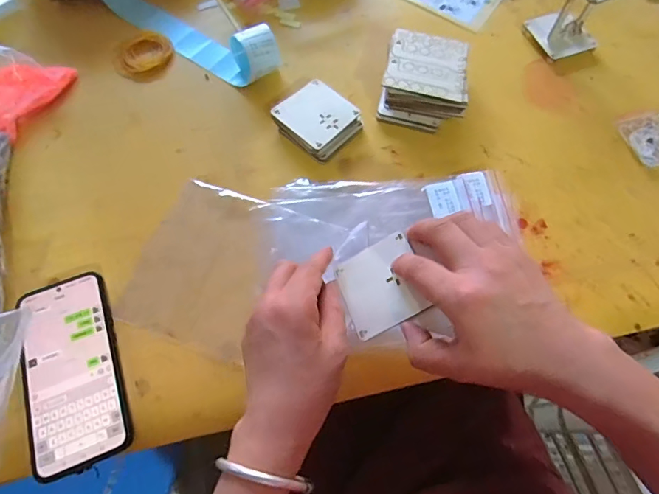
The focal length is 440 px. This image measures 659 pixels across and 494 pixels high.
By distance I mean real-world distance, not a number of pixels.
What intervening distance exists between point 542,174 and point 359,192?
0.685 ft

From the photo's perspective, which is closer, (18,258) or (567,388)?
(567,388)

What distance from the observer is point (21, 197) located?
0.474m

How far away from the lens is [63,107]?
1.699ft

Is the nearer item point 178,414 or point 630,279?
point 178,414

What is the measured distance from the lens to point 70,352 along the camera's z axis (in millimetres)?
409

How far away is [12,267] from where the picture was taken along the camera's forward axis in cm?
44.7

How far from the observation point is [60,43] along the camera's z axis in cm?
54.1

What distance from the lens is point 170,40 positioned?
1.829ft

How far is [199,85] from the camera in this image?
0.532 meters

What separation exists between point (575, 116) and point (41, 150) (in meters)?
0.629

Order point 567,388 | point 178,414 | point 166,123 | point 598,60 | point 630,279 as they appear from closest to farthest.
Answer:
1. point 567,388
2. point 178,414
3. point 630,279
4. point 166,123
5. point 598,60

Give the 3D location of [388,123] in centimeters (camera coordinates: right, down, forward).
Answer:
(7.0, -14.8, 51.5)

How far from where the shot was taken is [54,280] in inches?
17.48

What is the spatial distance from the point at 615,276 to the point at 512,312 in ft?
0.744

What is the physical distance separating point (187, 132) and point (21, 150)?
7.15 inches

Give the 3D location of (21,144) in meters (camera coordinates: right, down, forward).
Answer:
(-0.345, -0.116, 0.495)

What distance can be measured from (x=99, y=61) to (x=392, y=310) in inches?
18.66

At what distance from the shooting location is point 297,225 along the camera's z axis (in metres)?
0.459

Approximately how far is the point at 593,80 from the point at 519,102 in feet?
0.371

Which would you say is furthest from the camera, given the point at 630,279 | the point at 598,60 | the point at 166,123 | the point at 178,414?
the point at 598,60

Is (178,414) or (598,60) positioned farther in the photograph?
(598,60)

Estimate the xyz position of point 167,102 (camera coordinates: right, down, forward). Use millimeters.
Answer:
(-194, -174, 521)
